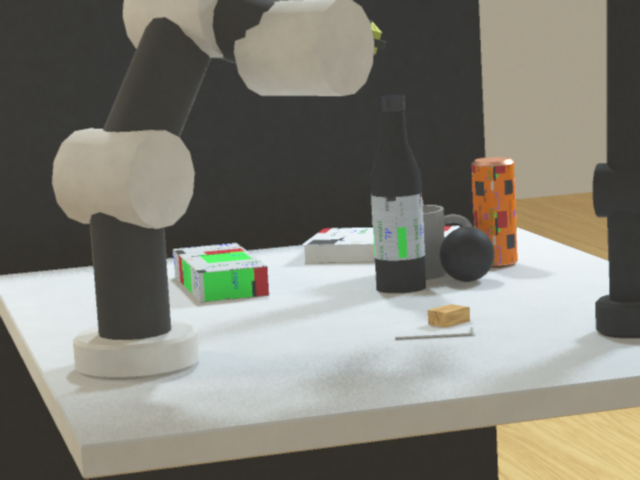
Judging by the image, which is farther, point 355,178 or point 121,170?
point 355,178

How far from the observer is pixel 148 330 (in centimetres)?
178.8

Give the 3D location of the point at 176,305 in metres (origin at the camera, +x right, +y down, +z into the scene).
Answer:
(-0.170, 0.078, 2.127)

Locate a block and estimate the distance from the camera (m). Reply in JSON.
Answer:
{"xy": [448, 315], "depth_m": 1.924}

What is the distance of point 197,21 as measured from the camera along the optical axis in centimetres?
179.7

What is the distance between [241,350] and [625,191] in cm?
42.6

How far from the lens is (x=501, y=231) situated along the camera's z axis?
223.8cm

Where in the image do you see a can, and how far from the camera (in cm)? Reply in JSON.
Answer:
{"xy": [496, 206], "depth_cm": 223.3}

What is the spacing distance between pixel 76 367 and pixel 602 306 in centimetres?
53.6

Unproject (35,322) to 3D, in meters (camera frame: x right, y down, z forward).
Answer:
(-0.328, 0.095, 2.074)

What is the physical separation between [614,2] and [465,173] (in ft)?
2.895

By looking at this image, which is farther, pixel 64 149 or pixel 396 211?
pixel 396 211

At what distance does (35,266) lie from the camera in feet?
8.299

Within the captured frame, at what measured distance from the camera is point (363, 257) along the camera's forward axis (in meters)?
2.341

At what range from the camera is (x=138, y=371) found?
1764 mm

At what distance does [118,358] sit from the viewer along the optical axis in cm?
176.2

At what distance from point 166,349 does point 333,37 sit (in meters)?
0.348

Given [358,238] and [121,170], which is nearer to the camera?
[121,170]

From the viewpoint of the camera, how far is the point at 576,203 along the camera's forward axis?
6804mm
